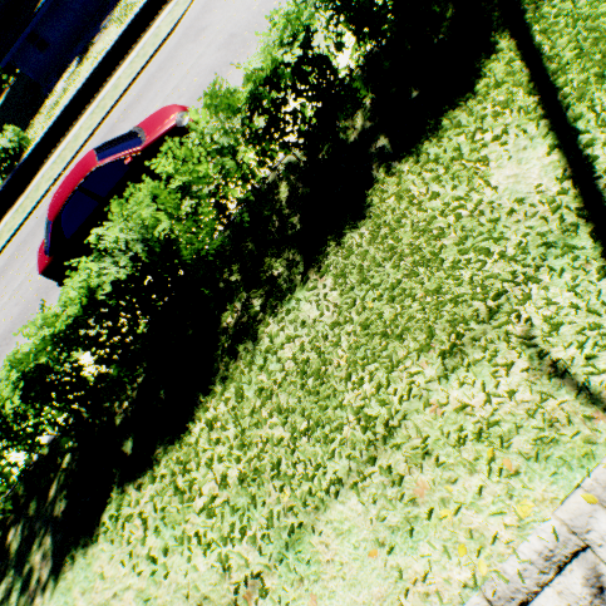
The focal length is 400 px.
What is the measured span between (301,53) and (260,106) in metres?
0.83

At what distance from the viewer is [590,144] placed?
12.8 ft

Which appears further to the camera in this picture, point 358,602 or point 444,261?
point 444,261

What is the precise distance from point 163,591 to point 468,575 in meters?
3.63

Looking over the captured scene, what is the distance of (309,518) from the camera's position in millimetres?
4273

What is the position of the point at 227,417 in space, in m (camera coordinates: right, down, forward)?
(-1.00, 1.49, 5.48)

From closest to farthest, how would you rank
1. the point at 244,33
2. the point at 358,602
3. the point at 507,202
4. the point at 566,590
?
the point at 566,590, the point at 358,602, the point at 507,202, the point at 244,33

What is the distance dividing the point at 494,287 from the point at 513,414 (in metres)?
1.20

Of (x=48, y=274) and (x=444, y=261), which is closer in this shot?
(x=444, y=261)

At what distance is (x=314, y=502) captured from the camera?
14.0ft

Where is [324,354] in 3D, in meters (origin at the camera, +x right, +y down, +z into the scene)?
(0.26, 0.60, 4.91)

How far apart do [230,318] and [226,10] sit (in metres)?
11.3

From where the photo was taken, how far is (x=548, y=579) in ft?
9.91

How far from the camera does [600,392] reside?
3.21m

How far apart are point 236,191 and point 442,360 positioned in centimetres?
458

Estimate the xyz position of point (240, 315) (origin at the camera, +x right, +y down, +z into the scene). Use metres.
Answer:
(-0.93, 0.17, 6.00)

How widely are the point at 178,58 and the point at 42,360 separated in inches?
458

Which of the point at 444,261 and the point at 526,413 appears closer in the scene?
the point at 526,413

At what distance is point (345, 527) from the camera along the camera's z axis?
13.2 feet

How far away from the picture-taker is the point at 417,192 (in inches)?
197

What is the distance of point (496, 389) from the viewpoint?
3.66 meters

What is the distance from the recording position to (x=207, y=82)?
1066 cm

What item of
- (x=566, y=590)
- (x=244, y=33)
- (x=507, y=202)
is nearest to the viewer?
(x=566, y=590)
